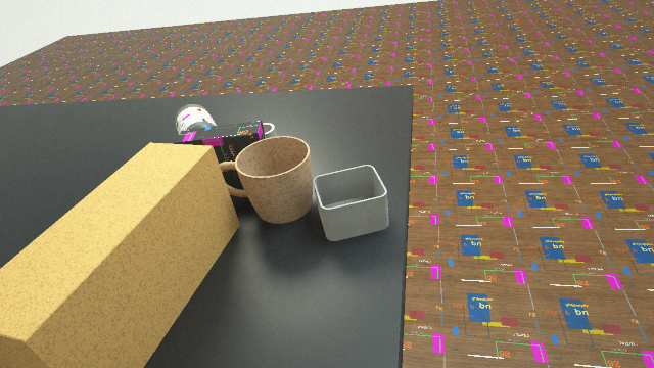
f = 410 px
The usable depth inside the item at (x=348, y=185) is 1.8 inches.
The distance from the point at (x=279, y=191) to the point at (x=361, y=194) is 4.3 inches.
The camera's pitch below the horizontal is 36°.
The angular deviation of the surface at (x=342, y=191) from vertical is 0°.
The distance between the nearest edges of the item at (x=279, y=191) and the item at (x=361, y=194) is 0.2 inches.
